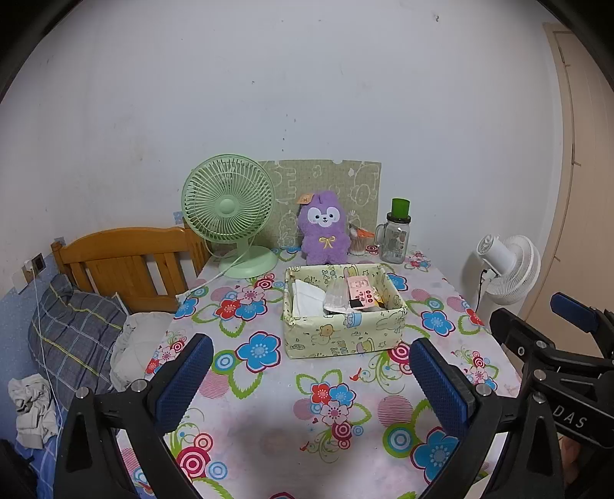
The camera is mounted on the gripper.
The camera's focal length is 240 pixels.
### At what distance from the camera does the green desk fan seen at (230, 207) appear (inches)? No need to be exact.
From the viewpoint of this photo, the green desk fan seen at (230, 207) is 19 in away.

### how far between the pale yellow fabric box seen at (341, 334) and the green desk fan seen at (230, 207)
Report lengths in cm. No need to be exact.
The green desk fan seen at (230, 207) lies at a distance from the pale yellow fabric box seen at (341, 334) of about 35 cm.

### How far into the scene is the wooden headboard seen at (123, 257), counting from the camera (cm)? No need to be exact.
The estimated depth of the wooden headboard seen at (123, 257) from the camera is 73 cm.

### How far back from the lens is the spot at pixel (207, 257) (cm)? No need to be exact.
Along the camera's viewing axis, the spot at pixel (207, 257) is 76 cm out.

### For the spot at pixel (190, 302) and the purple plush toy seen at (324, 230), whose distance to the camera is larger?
Ranking the spot at pixel (190, 302) and the purple plush toy seen at (324, 230) by depth, the farther comes out as the purple plush toy seen at (324, 230).

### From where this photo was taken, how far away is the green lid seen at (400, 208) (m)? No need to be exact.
In this image, the depth of the green lid seen at (400, 208) is roughly 0.61 m.

